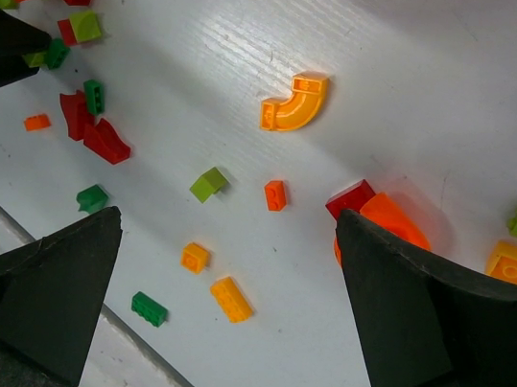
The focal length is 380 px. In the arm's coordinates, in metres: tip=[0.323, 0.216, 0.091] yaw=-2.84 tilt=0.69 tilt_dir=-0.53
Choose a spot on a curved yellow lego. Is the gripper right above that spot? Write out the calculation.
Curved yellow lego: pixel (281, 114)
Where the gripper would land: (300, 156)
Offset right in the image ≈ -0.010 m
Offset up in the image ≈ 0.024 m
Image right, in the arm's axes = (cos(yaw), sin(yaw)) = (cos(-2.84), sin(-2.84)) = (-0.955, -0.297)
Image up, in the arm's axes = (-sin(yaw), cos(yaw)) = (0.297, -0.955)
Move = offset right × image right + offset up × image up = -0.010 × (-0.955, -0.297) + 0.024 × (0.297, -0.955) = (0.017, -0.020) m
New position = tip + move = (0.323, 0.216) + (0.017, -0.020) = (0.340, 0.196) m
Distance to move = √(0.017² + (-0.020)²) = 0.026 m
Lined up (within 0.02 m)? 0.026 ≥ 0.02, so no
